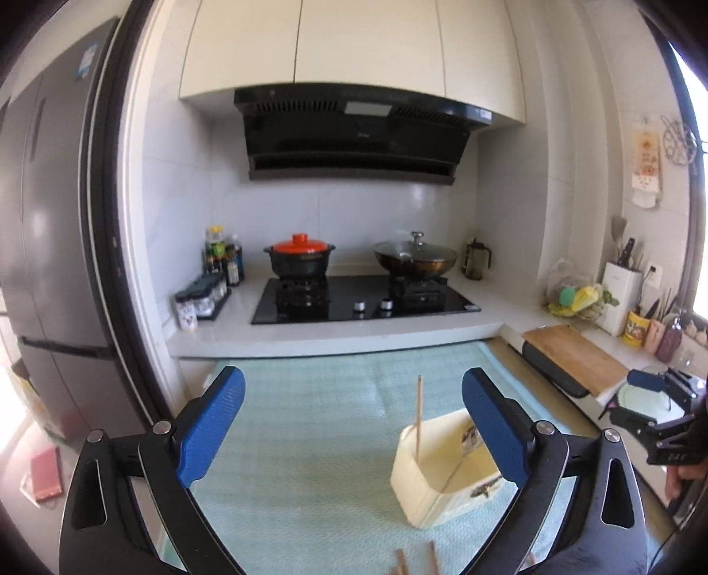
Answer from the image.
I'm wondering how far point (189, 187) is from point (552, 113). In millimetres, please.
Around 1375 millimeters.

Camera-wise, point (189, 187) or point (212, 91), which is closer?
Point (212, 91).

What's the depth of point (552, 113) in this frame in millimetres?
Around 648 millimeters.

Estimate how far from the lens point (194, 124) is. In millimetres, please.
Around 737 millimeters.

